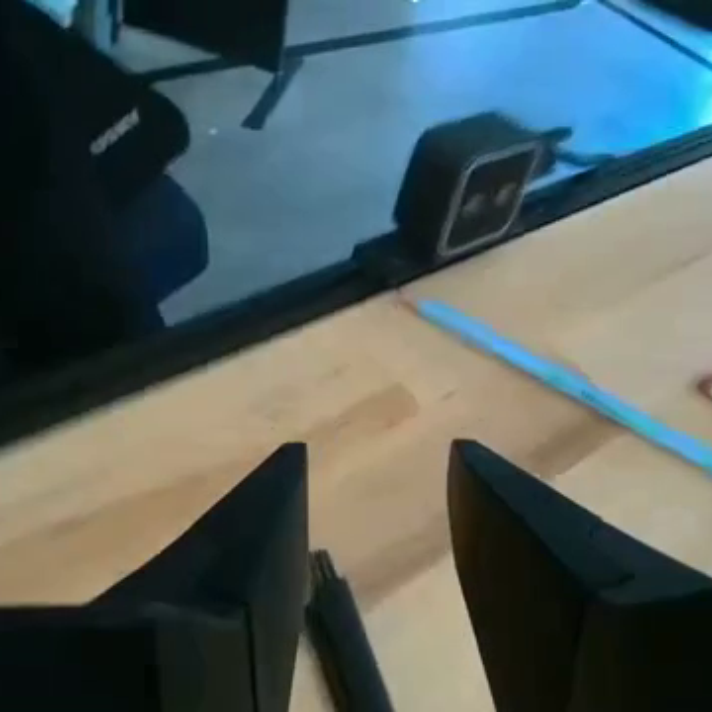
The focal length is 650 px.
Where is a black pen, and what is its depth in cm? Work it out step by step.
Position in the image: (345, 643)
Edges: (312, 646), (364, 627)
Apparent size = sqrt((364 - 312)^2 + (646 - 627)^2) = 55 px
Physical size: about 1.4 cm
Depth = focal length * physical size / apparent size = 650 * 1.4 / 55 = 16.5 cm
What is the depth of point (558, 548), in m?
0.067
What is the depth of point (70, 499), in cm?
18.2
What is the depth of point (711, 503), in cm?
21.7
